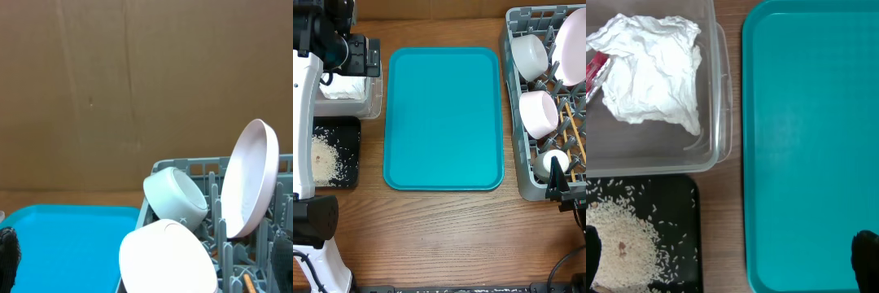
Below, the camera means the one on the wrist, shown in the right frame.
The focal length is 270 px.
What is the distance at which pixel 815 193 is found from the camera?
1.207 ft

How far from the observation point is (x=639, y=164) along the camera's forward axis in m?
0.354

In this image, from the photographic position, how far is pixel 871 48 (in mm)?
366

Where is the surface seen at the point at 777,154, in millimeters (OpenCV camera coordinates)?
(62, 11, 365)

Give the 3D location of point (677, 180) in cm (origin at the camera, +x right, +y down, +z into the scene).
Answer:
(-7.5, 4.6, 36.0)

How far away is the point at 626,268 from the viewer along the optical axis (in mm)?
358

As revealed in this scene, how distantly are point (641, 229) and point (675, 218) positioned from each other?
49 millimetres

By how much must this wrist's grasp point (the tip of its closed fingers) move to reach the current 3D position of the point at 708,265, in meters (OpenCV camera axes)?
(-0.031, 0.131, 0.271)

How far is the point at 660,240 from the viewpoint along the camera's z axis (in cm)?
36.0

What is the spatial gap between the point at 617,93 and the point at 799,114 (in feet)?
0.787

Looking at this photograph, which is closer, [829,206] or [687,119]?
[687,119]

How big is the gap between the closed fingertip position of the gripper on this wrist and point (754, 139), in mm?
273

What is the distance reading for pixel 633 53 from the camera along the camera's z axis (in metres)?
0.311

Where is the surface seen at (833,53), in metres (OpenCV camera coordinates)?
(0.139, -0.127, 0.364)

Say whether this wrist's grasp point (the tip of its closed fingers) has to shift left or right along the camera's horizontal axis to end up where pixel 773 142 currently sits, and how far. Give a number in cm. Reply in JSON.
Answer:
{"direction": "right", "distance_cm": 5.9}

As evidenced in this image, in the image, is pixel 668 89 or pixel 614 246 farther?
pixel 614 246

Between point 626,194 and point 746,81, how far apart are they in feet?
0.735

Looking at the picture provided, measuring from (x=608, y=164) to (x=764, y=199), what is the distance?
0.218 metres

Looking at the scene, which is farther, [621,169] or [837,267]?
[837,267]

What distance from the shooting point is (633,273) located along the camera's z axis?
359 millimetres

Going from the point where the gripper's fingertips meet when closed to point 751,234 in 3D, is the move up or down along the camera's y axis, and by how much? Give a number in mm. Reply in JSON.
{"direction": "down", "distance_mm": 87}

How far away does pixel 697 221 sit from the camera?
0.363 metres

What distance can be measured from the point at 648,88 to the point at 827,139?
0.806 ft

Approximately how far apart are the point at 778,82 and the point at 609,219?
297 mm

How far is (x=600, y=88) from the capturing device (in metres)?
0.352
